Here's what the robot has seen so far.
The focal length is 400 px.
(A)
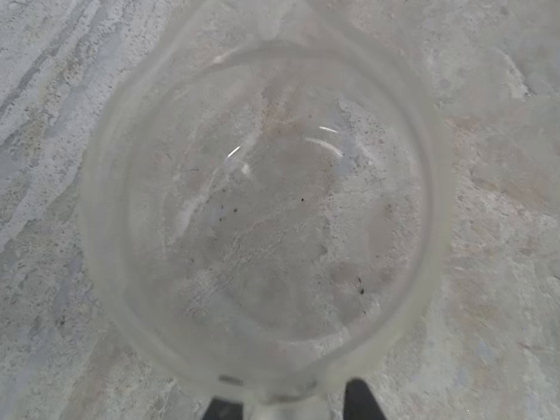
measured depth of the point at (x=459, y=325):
18 centimeters
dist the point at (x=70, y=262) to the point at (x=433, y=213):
17 centimeters
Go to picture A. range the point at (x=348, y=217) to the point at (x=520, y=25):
12 centimeters
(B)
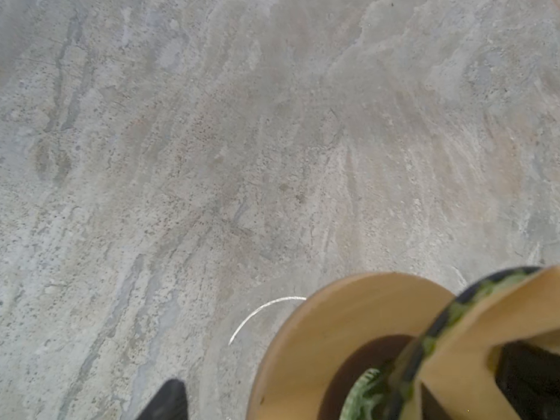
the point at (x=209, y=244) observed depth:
25 centimeters
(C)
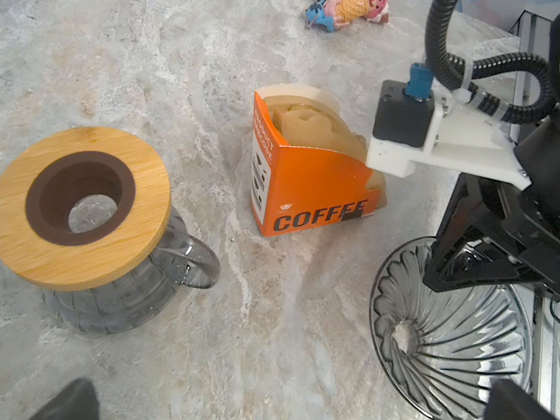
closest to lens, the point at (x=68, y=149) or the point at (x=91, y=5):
the point at (x=68, y=149)
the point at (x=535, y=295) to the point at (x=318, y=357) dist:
21 centimeters
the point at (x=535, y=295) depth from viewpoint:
37 centimeters
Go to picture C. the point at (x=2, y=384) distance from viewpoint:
30 centimeters
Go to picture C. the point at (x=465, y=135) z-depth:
23 centimeters
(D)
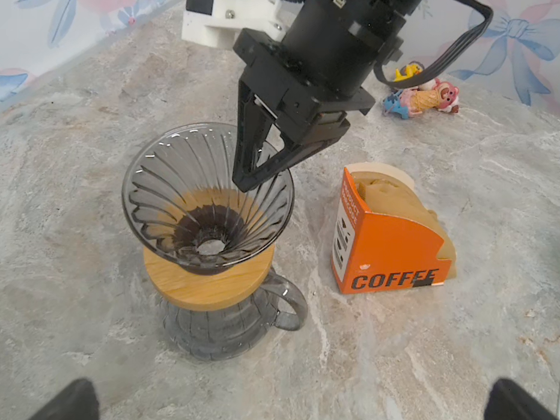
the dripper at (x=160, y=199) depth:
30 centimeters
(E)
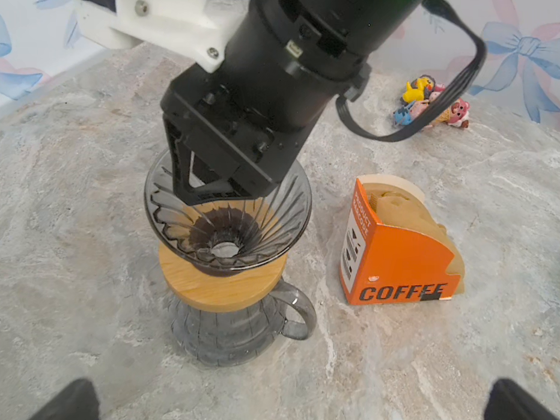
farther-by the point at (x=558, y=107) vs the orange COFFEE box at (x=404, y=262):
25 centimeters
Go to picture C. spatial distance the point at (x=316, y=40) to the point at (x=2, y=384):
43 centimeters
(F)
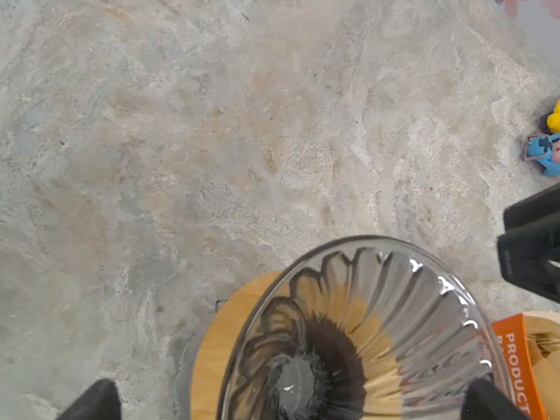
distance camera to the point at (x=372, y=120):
38 centimeters
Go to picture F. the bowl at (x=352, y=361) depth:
20 centimeters
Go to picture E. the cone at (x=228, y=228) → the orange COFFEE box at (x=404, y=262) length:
16 centimeters
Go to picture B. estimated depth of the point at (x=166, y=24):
26 centimeters
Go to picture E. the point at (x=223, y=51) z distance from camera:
20 centimeters
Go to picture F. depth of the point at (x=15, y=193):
29 centimeters
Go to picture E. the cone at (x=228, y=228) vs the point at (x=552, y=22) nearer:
the cone at (x=228, y=228)
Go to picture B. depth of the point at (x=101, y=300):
23 centimeters
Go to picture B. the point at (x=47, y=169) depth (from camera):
23 centimeters
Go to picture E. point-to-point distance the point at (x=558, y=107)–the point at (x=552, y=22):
13 centimeters
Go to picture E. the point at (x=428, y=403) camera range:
37 centimeters
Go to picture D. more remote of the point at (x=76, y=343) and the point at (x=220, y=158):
the point at (x=76, y=343)
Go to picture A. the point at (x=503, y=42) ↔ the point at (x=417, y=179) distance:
8 centimeters
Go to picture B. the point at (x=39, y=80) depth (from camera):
24 centimeters
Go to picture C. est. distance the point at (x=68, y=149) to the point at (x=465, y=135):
25 centimeters
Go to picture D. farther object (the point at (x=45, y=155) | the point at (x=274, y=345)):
the point at (x=45, y=155)
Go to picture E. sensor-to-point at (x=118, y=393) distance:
37 centimeters
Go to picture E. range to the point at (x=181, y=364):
38 centimeters
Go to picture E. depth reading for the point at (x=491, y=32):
61 centimeters
